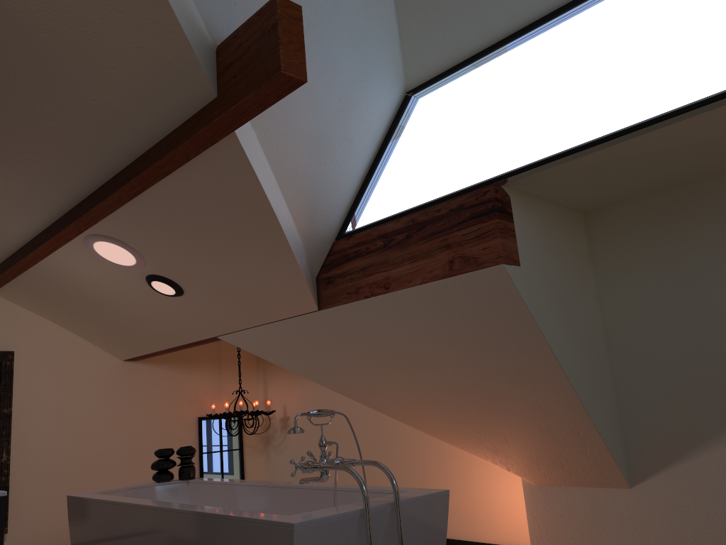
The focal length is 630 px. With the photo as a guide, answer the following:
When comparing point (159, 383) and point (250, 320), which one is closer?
point (250, 320)

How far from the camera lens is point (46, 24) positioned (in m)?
2.13

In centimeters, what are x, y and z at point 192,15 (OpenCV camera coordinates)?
(-57, -94, 210)

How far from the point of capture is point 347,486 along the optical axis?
2983mm

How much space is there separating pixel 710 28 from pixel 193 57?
1.77 m

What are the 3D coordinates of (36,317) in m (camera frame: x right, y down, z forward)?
(-2.54, 0.15, 4.89)

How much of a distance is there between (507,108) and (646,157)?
2.00 feet

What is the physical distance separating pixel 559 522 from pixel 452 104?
84.8 inches

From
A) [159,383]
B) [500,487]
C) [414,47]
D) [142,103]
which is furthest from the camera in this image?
[159,383]

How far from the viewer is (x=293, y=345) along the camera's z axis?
12.4 feet

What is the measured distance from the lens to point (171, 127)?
2.45 metres

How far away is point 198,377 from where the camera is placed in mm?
5735

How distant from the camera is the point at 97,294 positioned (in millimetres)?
4192

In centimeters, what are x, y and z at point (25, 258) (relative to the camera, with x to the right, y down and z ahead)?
(-203, -23, 377)

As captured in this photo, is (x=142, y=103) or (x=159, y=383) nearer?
(x=142, y=103)

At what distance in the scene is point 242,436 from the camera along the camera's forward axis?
5.91 m

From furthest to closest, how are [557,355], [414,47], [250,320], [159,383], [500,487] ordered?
[159,383] → [500,487] → [250,320] → [414,47] → [557,355]

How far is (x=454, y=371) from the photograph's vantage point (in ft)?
10.3

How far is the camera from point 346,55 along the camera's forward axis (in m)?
2.76

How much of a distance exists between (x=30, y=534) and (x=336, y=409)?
2450mm

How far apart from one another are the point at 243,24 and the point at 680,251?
212cm

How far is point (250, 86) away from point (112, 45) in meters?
0.51

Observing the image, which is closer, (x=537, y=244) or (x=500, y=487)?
(x=537, y=244)
